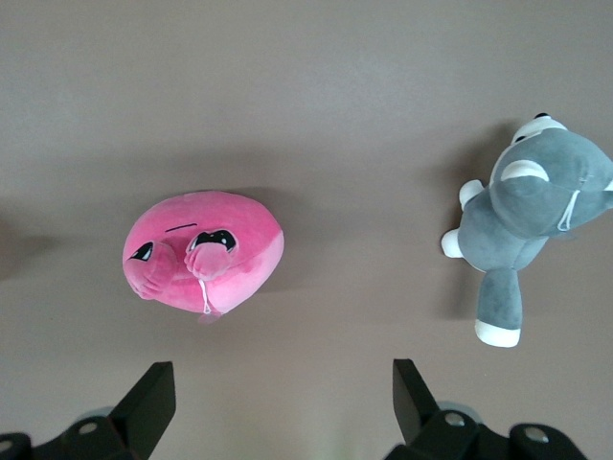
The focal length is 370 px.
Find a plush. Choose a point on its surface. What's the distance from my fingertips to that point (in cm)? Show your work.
Where the fingertips would meet: pixel (284, 366), depth ≈ 16.4 cm
Plush: pixel (201, 251), depth ≈ 33.5 cm
Forward = object depth − fingertip depth = 33.5 − 16.4 = 17.1 cm
Right of the fingertips ≈ -8.6 cm
Down from the fingertips ≈ -4.2 cm
Total distance = √(forward² + right² + down²) = √(17.1² + (-8.6)² + (-4.2)²) = 19.6 cm
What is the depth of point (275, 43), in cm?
45.4
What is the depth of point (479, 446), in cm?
9.7
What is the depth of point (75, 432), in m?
0.101
